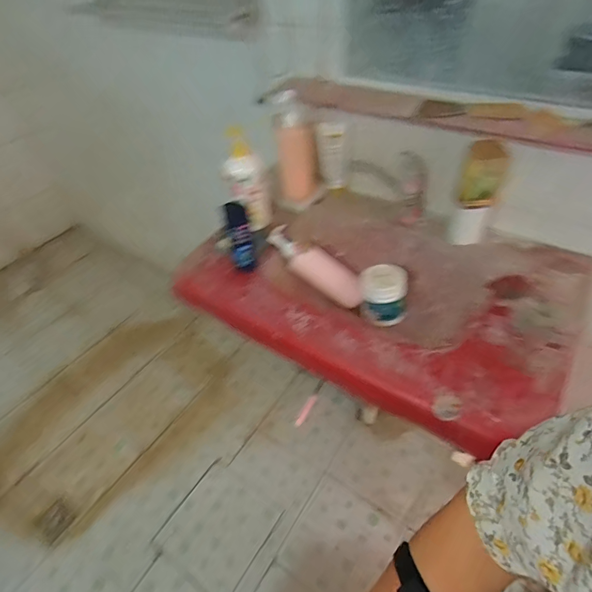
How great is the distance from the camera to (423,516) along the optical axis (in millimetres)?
1211

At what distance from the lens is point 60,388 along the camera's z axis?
1529 millimetres

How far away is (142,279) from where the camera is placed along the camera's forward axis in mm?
2057

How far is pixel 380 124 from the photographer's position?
833 millimetres

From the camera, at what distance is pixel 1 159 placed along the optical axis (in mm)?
1805

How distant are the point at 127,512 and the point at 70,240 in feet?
4.636

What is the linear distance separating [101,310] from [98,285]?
5.32 inches

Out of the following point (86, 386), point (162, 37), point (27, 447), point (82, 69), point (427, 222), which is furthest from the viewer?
point (86, 386)

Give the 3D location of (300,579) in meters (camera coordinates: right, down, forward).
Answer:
(0.014, 0.820, 1.122)

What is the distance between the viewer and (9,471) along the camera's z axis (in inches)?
51.09

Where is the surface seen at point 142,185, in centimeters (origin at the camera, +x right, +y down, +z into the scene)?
(-62.3, -44.8, 157.7)

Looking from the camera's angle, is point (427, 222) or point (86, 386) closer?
point (427, 222)

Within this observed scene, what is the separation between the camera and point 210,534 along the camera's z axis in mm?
1211

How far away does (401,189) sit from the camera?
917 millimetres

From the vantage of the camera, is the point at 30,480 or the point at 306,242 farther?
the point at 30,480

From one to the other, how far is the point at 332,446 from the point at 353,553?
0.320m

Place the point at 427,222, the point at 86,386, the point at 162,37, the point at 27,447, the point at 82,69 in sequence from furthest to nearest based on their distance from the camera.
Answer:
1. the point at 86,386
2. the point at 27,447
3. the point at 82,69
4. the point at 162,37
5. the point at 427,222

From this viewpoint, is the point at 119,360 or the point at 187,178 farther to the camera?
the point at 119,360

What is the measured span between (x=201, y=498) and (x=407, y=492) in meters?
0.678

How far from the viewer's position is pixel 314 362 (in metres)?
0.747

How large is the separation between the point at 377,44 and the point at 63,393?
158.3 centimetres

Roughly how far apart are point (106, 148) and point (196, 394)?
3.322 ft

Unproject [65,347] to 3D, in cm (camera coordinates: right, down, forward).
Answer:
(-120.2, 26.8, 202.1)
